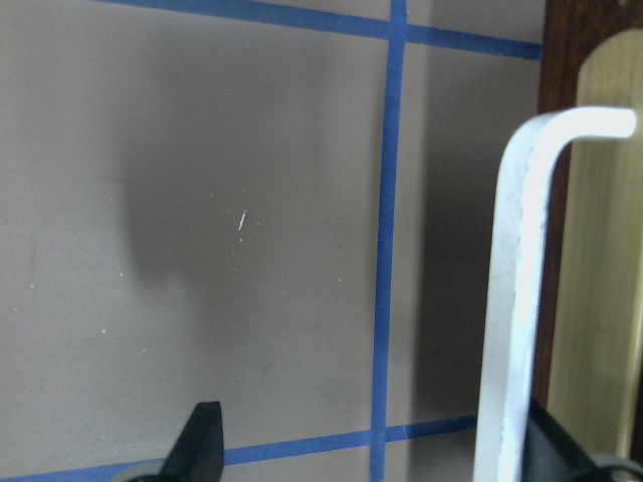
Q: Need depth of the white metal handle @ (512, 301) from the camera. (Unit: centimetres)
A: Close to 12.1 cm.
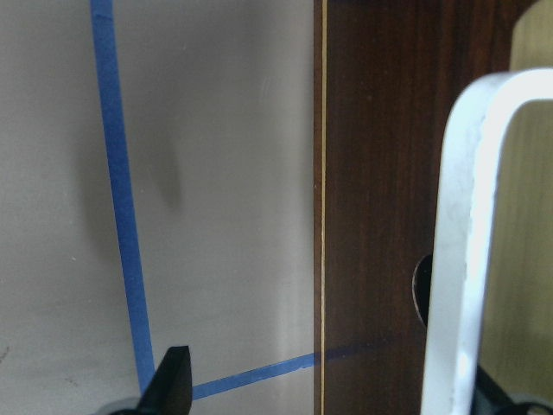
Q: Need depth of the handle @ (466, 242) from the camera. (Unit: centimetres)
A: Close to 10.7 cm.
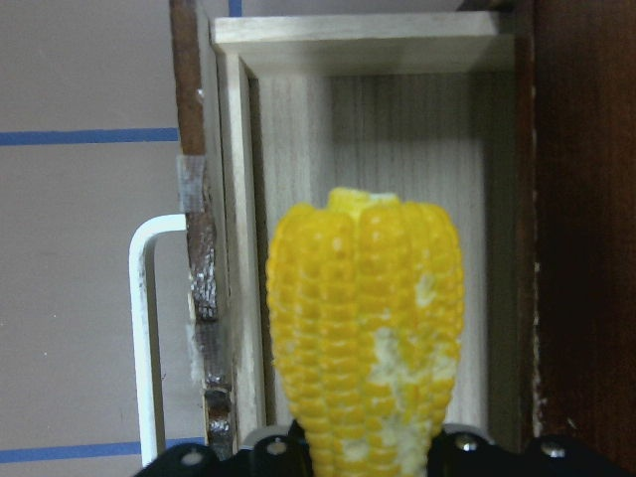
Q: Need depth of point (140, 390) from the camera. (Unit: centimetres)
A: Close to 20.7 cm.
